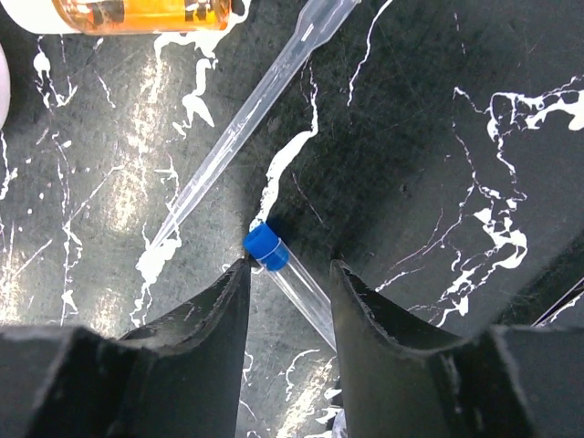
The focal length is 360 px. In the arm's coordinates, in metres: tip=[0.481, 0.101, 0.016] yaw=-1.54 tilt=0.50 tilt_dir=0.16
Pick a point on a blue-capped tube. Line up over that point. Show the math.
Blue-capped tube: pixel (265, 245)
Spot straight below the gripper: (292, 264)
Gap right in the picture ≈ -0.010 m
Gap up in the picture ≈ 0.013 m
Picture right, in the arm's axes = (cos(yaw), sin(yaw)) = (cos(-1.54), sin(-1.54)) = (0.031, -1.000)
Picture up, in the arm's axes = (-sin(yaw), cos(yaw)) = (1.000, 0.031)
Move = gap right · picture right + gap up · picture up = -0.010 · (0.031, -1.000) + 0.013 · (1.000, 0.031) = (0.013, 0.010) m
New position = tip + move = (0.481, 0.101) + (0.013, 0.010) = (0.494, 0.111) m
Distance to move = √(0.013² + 0.010²) = 0.016 m
Lined up before the move (within 0.02 m)? 0.016 < 0.02, so yes
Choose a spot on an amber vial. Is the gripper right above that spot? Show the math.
Amber vial: pixel (98, 17)
Spot straight below the gripper: (292, 264)
Gap right in the picture ≈ -0.056 m
Gap up in the picture ≈ 0.092 m
Picture right, in the arm's axes = (cos(yaw), sin(yaw)) = (cos(-1.54), sin(-1.54)) = (0.031, -1.000)
Picture up, in the arm's axes = (-sin(yaw), cos(yaw)) = (1.000, 0.031)
Move = gap right · picture right + gap up · picture up = -0.056 · (0.031, -1.000) + 0.092 · (1.000, 0.031) = (0.090, 0.059) m
New position = tip + move = (0.481, 0.101) + (0.090, 0.059) = (0.571, 0.160) m
Distance to move = √(0.090² + 0.059²) = 0.108 m
Lined up (within 0.02 m)? 0.108 ≥ 0.02, so no
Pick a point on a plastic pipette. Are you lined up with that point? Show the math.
Plastic pipette: pixel (321, 17)
Spot straight below the gripper: (292, 264)
Gap right in the picture ≈ 0.011 m
Gap up in the picture ≈ 0.093 m
Picture right, in the arm's axes = (cos(yaw), sin(yaw)) = (cos(-1.54), sin(-1.54)) = (0.031, -1.000)
Picture up, in the arm's axes = (-sin(yaw), cos(yaw)) = (1.000, 0.031)
Move = gap right · picture right + gap up · picture up = 0.011 · (0.031, -1.000) + 0.093 · (1.000, 0.031) = (0.093, -0.008) m
New position = tip + move = (0.481, 0.101) + (0.093, -0.008) = (0.574, 0.093) m
Distance to move = √(0.093² + (-0.008)²) = 0.093 m
Lined up (within 0.02 m)? 0.093 ≥ 0.02, so no
